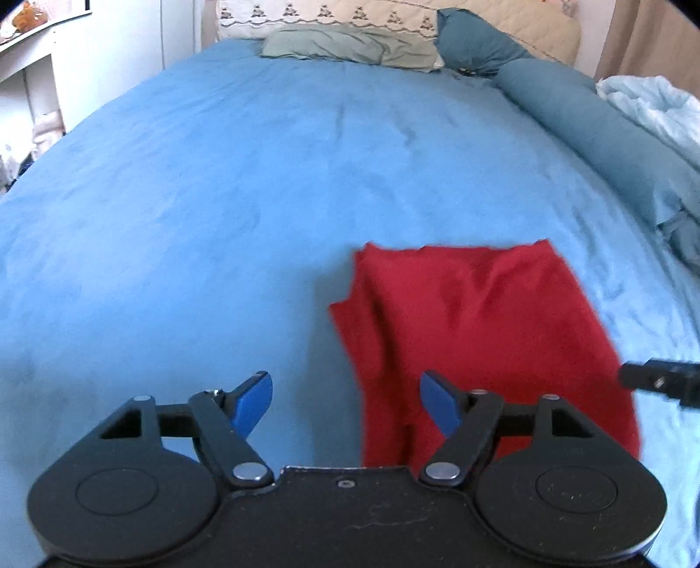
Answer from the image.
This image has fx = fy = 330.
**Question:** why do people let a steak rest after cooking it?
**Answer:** resting helps the meat hold on to more of its juices when you cut it.

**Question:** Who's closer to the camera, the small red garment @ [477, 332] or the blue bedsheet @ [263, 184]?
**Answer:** the small red garment

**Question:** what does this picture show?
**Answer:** it's a gripper's view of a red cloth lying on a bed with a blue cover.

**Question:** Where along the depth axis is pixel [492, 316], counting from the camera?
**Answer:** 23.1 cm

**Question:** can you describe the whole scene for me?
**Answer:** a bed with a blue cover stretches away from the camera, with pillows and bunched bedding at the far end and along the right side. a red piece of cloth lies on the near part of the bed, behind a black gripper with blue pads on its fingers. there's a bit of white furniture at the upper left and a brownish curtain at the upper right.

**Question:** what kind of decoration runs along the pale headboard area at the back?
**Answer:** it has a row of small dark triangular motifs with a scalloped line above them.

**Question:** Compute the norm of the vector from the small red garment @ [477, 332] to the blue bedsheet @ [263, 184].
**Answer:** 26.8 cm

